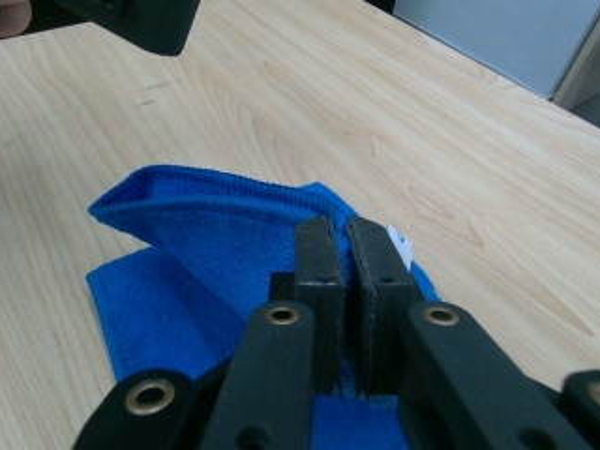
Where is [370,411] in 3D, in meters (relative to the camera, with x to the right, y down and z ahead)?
(0.031, 0.082, 0.178)

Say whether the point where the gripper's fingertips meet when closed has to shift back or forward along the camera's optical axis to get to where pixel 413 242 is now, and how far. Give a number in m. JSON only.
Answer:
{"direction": "forward", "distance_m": 0.136}

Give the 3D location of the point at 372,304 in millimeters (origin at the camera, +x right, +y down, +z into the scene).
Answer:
(13, 14, 71)

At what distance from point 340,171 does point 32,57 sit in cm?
30.5

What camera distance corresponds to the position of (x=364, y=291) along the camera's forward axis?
73 mm

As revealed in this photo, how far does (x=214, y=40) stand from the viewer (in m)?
0.404

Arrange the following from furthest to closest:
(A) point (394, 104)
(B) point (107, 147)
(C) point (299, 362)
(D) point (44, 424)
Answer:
(A) point (394, 104) → (B) point (107, 147) → (D) point (44, 424) → (C) point (299, 362)

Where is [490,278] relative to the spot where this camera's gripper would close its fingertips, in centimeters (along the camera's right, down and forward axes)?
(10.1, 2.4, 12.2)

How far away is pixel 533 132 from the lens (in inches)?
13.02

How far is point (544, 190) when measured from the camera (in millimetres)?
286

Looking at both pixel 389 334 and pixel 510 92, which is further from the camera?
pixel 510 92

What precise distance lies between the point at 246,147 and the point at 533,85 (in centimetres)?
140.2

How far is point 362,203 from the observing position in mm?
268

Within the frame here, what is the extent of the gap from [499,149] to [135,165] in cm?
27.0

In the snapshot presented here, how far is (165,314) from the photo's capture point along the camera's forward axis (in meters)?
0.202

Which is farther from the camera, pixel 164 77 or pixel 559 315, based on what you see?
pixel 164 77

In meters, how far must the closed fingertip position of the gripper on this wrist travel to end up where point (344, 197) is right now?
0.161

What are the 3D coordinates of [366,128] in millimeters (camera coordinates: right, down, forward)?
(53, -76, 322)

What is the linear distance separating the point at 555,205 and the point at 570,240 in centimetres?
3.1

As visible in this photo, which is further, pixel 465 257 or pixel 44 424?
pixel 465 257

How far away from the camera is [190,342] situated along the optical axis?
190mm

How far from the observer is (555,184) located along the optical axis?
0.290 metres

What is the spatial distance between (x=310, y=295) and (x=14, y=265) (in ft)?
0.730

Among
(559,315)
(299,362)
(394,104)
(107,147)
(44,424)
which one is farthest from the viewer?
(394,104)

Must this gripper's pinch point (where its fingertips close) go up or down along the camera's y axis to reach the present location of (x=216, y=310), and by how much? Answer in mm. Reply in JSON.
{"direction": "down", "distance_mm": 34}

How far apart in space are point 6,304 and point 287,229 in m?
0.185

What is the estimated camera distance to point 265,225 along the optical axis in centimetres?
10.9
